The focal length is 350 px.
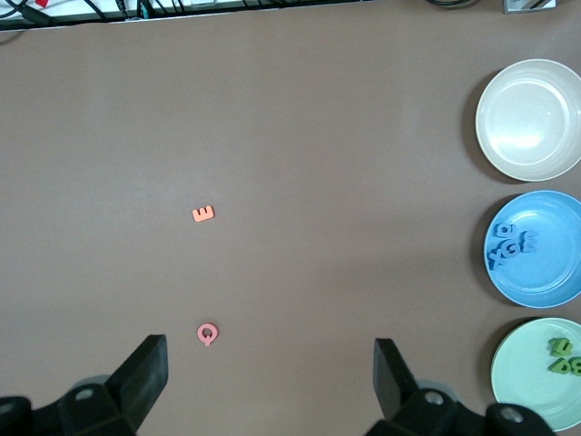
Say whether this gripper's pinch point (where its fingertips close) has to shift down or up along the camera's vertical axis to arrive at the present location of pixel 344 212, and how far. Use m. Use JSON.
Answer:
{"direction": "up", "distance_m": 0.079}

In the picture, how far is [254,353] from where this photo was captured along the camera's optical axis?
1.990 feet

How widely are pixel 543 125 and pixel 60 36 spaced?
819 mm

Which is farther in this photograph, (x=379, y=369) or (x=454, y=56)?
(x=454, y=56)

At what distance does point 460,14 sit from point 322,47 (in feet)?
0.784

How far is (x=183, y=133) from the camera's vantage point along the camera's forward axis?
58.6 centimetres

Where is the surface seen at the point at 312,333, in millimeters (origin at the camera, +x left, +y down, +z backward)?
(-33, 193, -606)

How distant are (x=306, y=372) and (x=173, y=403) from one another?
238 millimetres

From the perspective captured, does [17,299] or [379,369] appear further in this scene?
[17,299]

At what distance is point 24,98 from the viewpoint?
0.580 m

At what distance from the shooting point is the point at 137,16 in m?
0.577

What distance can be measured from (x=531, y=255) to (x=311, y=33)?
1.742ft

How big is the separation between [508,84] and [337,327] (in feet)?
1.646

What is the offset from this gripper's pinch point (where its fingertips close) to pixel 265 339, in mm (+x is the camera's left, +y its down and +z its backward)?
(38, 140, -441)

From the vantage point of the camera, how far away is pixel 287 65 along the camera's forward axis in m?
0.584

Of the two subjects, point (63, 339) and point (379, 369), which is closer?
point (379, 369)

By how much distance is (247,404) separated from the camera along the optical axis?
0.611m

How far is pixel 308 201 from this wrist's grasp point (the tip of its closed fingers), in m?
0.443

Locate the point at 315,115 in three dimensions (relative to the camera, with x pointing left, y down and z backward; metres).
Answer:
(-0.037, -0.177, -0.589)

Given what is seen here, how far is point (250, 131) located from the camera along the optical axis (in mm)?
588

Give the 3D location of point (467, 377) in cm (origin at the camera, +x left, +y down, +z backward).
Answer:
(-30.8, 27.4, -61.5)

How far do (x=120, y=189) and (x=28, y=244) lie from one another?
0.184 meters

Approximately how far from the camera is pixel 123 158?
0.587 meters

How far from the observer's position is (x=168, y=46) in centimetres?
57.9

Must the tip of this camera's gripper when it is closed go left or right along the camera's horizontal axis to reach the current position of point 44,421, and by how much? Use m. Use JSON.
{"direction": "left", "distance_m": 0.064}
